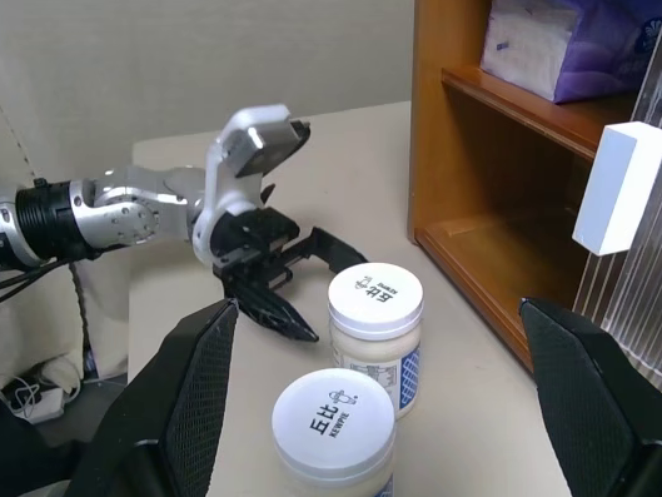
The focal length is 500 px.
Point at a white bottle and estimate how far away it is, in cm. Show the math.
Position in the image: (376, 301)
Opposite edges: (332, 340), (419, 340)
Size in pixels = 419 - 332 = 87 px
Real size ≈ 4.6 cm
Distance from the camera = focal length × real size / size in pixels = 500 × 4.6 / 87 = 26.4 cm
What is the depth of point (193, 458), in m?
0.079
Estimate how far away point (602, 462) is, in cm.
7.5
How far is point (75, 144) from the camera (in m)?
0.908
